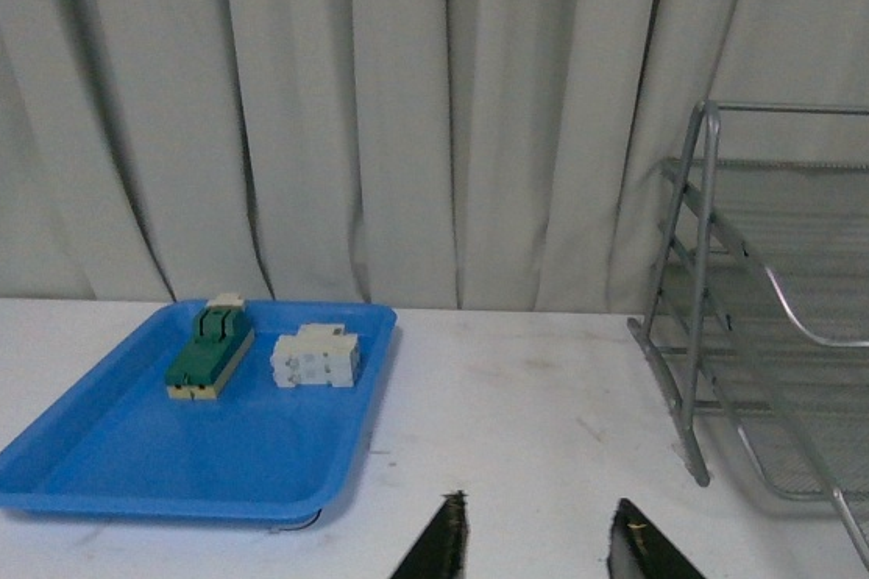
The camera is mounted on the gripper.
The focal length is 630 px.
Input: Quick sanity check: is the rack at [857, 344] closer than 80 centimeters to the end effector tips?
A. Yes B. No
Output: A
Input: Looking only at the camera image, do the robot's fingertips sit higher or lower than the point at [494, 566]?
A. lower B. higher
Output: B
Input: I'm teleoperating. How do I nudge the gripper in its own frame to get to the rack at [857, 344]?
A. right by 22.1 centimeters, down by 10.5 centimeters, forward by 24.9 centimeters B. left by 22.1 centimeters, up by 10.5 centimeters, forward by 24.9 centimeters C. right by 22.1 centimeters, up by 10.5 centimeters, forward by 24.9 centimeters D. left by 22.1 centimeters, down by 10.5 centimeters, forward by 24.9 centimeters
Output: A
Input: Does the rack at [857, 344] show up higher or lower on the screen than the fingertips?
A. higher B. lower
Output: A
